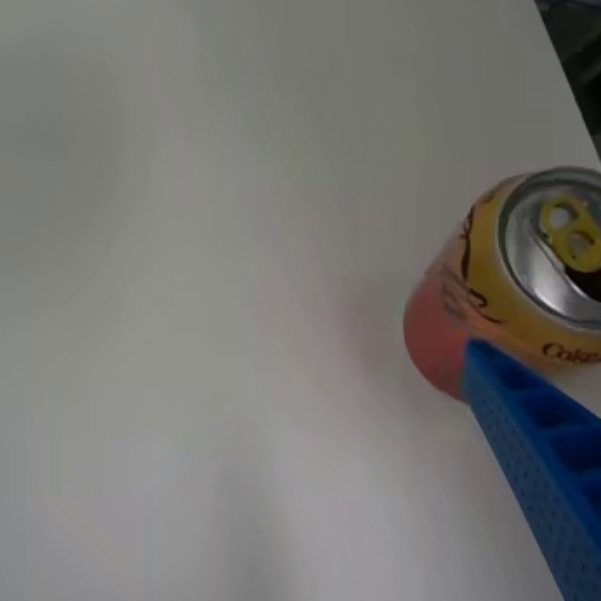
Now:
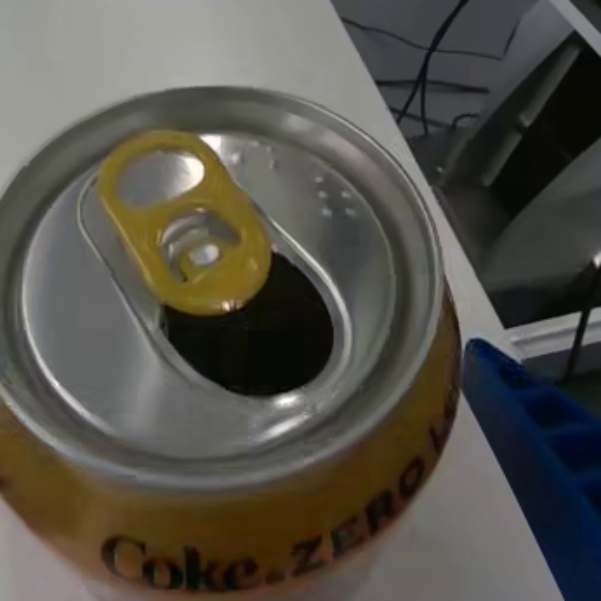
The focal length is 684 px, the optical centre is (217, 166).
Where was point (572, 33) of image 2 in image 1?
out of view
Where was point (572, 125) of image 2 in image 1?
out of view
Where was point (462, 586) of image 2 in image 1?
[596, 372]
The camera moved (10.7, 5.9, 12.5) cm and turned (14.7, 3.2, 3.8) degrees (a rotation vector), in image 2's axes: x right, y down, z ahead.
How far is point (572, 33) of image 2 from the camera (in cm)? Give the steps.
In image 1: out of view, so can't triangulate
Depth by eye: about 52.8 cm
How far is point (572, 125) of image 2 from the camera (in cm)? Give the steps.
In image 1: out of view, so can't triangulate
Depth by eye: about 55.4 cm
